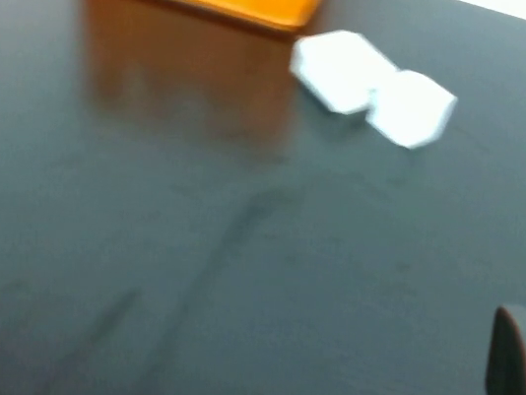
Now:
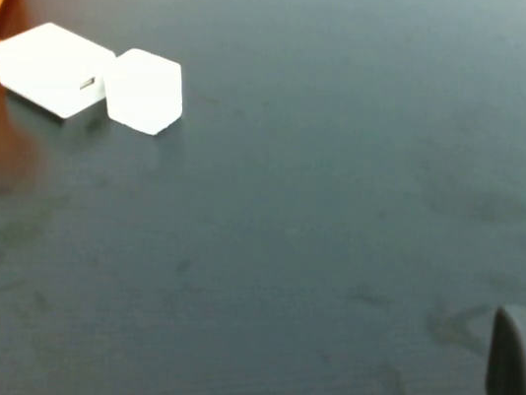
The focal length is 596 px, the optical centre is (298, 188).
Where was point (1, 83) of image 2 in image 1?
[291, 70]
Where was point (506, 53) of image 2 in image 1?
out of view
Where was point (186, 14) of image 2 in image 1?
[458, 44]
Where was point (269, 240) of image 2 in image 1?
[483, 274]
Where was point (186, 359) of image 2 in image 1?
[390, 346]
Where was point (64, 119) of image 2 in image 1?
[332, 112]
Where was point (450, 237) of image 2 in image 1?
out of view
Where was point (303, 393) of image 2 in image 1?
out of view
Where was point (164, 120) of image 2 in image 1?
[418, 138]
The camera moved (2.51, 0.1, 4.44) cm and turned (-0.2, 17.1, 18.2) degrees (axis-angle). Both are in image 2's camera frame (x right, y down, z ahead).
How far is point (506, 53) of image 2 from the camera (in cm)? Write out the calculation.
Same point in image 1: out of view, so can't triangulate
Depth ~ 46.6 cm
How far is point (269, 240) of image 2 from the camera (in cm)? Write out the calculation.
Same point in image 1: (483, 274)
Lens distortion: small
With the camera's turn undone = (483, 274) rotated by (0.2, -17.1, -18.2) degrees = (318, 236)
Parallax in x = 318 - 269 = 49 px
Pixels from centre = 318 - 298 = 20 px
Depth = (focal length * move right - pixels from centre * move ahead) / parallax = (596 * 2.51 - 20 * 4.44) / 49 = (1495.96 - 88.8) / 49 = 1407.16 / 49 = 28.7 cm
